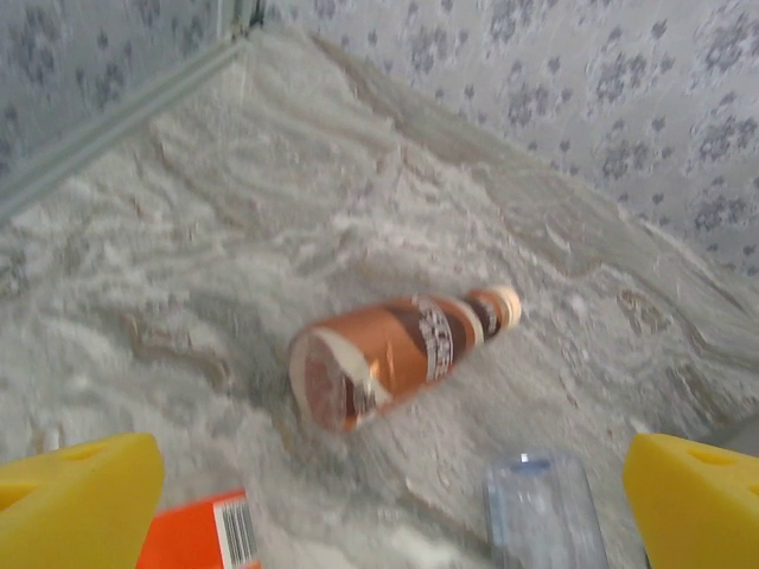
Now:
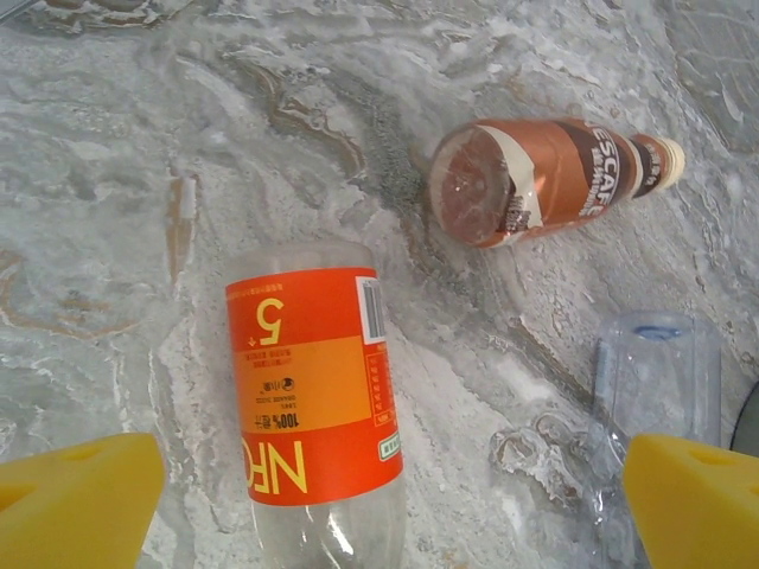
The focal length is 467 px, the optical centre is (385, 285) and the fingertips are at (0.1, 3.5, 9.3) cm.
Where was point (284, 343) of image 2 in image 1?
out of view
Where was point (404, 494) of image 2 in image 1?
out of view
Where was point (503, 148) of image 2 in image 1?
[333, 347]
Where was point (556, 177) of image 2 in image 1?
[389, 358]
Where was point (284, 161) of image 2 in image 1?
[150, 389]
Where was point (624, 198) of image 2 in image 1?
[473, 348]
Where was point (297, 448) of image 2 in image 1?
out of view
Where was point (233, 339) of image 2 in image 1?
out of view
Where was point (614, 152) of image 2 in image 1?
[442, 319]
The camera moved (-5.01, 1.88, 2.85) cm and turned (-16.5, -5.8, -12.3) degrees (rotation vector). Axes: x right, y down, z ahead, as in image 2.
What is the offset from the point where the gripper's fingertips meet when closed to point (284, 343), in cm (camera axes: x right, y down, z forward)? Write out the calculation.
Match in image 1: out of view, so can't triangulate
Estimated depth ≈ 15.3 cm
Right of the camera = (x − centre x) × depth ÷ focal length = (284 − 385) × 15.3 ÷ 467 = -3.3 cm
Down from the camera = (y − centre y) × depth ÷ focal length = (343 − 285) × 15.3 ÷ 467 = 1.9 cm
From the fingertips = (right, down, depth) − fingertips = (-3.3, 1.9, 15.3) − (0.1, 3.5, 9.3) = (-3.4, -1.6, 6.0) cm
Between the fingers? no
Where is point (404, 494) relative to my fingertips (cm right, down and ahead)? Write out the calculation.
Match in image 1: out of view, so can't triangulate
Estimated depth ≈ 19.3 cm
Right of the camera = (x − centre x) × depth ÷ focal length = (404 − 385) × 19.3 ÷ 467 = 0.8 cm
Down from the camera = (y − centre y) × depth ÷ focal length = (494 − 285) × 19.3 ÷ 467 = 8.6 cm
From the fingertips = (right, down, depth) − fingertips = (0.8, 8.6, 19.3) − (0.1, 3.5, 9.3) = (0.7, 5.1, 10.0) cm
Between the fingers? no
